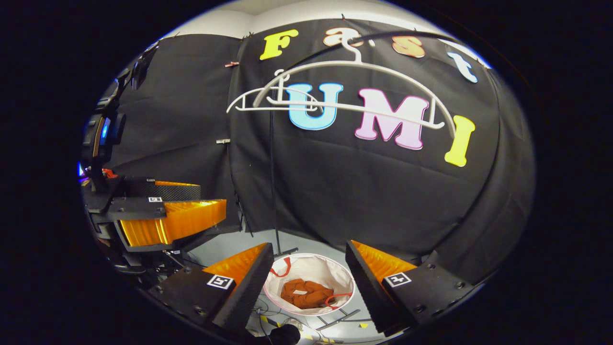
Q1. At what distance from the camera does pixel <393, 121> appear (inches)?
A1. 24.3 in

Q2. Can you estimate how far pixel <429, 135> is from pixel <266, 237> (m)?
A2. 1.452 m

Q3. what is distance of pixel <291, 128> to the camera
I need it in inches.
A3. 34.1 in

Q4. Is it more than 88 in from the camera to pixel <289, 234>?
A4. no

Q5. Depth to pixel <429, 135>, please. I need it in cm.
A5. 54.8 cm

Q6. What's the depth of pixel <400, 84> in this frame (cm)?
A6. 51.9 cm

